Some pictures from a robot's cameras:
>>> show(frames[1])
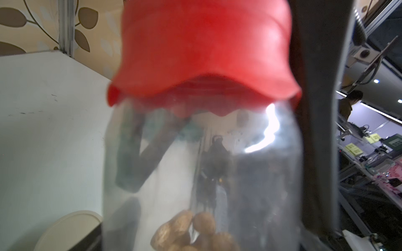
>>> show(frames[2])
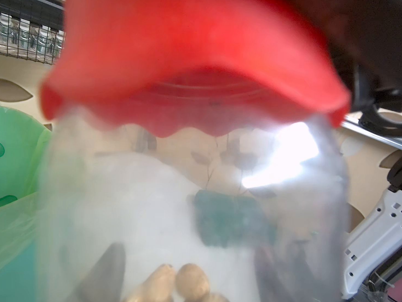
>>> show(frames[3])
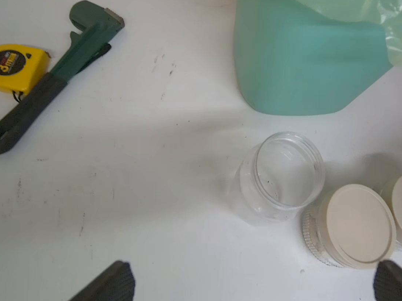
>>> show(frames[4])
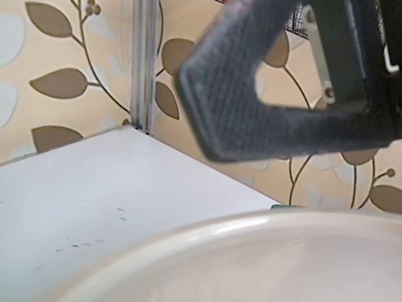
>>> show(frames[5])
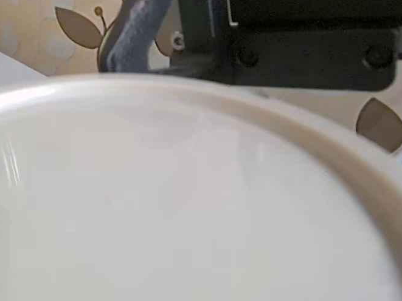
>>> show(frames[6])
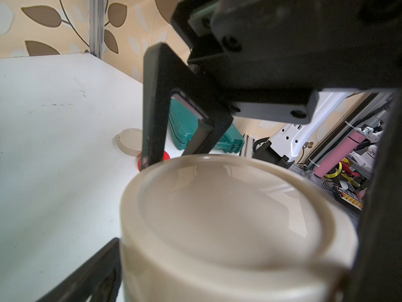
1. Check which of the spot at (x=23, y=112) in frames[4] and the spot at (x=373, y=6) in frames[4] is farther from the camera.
the spot at (x=23, y=112) in frames[4]
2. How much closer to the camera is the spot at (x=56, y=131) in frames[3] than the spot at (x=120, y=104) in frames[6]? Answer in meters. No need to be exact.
0.19 m
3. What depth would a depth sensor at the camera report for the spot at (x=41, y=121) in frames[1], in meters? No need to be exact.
0.36 m
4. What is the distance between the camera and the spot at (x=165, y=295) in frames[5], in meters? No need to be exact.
0.07 m
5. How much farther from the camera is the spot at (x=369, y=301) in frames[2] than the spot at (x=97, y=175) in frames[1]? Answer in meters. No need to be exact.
0.22 m
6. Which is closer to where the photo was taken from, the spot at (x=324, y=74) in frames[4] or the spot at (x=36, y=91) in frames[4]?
the spot at (x=324, y=74) in frames[4]
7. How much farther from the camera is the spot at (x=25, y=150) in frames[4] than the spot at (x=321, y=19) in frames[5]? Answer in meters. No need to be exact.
0.61 m
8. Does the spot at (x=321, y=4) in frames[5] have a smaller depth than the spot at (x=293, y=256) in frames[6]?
no
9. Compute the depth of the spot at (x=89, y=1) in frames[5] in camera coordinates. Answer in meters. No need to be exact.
0.71 m
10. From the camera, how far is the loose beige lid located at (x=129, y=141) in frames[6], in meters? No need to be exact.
0.41 m
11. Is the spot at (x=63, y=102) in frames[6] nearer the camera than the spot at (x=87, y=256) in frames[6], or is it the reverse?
the spot at (x=87, y=256) in frames[6]
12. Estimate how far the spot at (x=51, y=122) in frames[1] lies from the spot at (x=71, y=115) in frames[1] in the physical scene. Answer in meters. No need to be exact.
0.05 m
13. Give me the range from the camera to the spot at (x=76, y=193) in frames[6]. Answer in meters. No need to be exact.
0.30 m
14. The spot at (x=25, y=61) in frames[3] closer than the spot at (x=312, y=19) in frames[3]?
no
